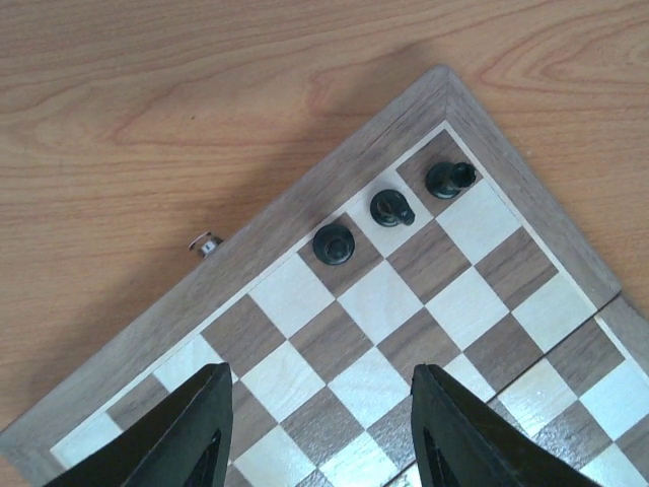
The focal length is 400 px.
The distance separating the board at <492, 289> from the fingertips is 128 millimeters.
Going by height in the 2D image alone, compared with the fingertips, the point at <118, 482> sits lower.
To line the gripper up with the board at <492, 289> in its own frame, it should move 82 millimeters to the right and 29 millimeters down.
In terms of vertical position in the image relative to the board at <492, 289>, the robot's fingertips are further down.
